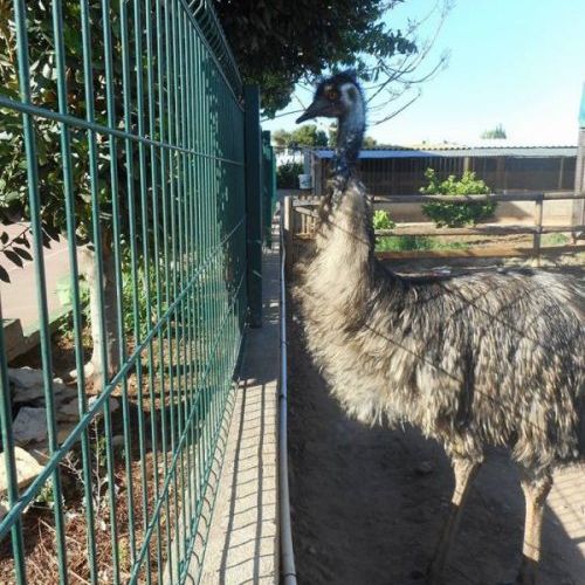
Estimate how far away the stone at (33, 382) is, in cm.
292.4
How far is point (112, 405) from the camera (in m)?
3.117
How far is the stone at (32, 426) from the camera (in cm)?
269.1
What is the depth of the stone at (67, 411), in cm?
285.2
